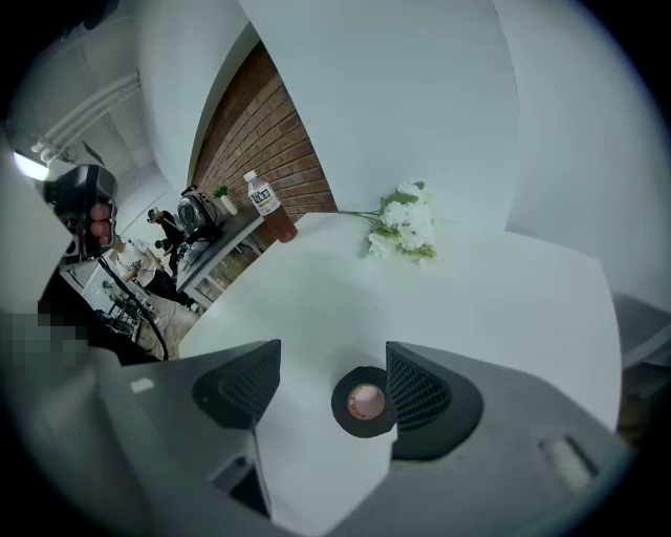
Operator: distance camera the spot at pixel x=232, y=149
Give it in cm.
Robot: 70.7
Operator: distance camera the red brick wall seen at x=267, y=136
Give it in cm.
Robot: 53.9
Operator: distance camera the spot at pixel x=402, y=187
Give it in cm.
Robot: 26.1
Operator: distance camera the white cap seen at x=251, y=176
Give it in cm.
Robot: 32.1
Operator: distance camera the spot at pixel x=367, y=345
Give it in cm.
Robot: 18.9
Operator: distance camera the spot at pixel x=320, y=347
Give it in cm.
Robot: 20.9
